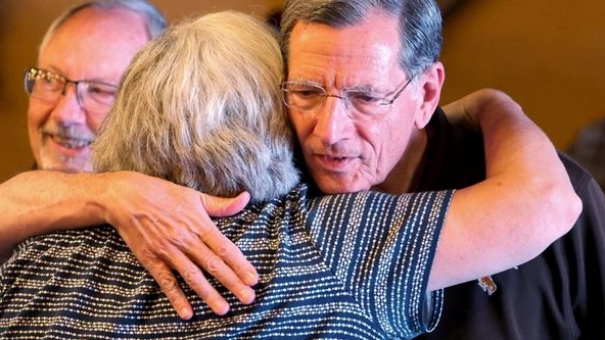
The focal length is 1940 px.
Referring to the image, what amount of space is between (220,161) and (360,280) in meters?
0.38

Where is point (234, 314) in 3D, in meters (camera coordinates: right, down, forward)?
(-0.11, 0.23, 3.02)

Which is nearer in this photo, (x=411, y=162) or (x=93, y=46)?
(x=411, y=162)

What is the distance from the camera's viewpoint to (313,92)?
3.51 metres

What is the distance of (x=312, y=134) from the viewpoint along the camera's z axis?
349 centimetres

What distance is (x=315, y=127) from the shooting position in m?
3.50

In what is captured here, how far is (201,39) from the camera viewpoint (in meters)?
3.38

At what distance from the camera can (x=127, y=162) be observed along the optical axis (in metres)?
3.39

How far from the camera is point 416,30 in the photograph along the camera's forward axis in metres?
3.61

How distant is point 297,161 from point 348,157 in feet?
0.31

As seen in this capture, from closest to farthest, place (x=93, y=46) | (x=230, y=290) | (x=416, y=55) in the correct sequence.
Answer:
1. (x=230, y=290)
2. (x=416, y=55)
3. (x=93, y=46)

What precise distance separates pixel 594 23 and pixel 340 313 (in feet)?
8.46

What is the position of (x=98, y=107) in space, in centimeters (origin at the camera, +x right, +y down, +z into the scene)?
(-52, -16, 491)

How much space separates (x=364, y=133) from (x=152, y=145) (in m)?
0.48

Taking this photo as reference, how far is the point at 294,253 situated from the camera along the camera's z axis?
303 cm

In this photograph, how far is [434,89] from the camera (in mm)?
3749

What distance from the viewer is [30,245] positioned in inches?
132

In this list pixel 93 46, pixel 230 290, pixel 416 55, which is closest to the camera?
pixel 230 290

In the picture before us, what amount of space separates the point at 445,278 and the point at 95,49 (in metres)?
2.01

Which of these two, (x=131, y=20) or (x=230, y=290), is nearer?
(x=230, y=290)

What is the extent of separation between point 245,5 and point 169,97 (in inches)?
122

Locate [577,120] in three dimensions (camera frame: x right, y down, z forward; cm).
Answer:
(78, -14, 550)
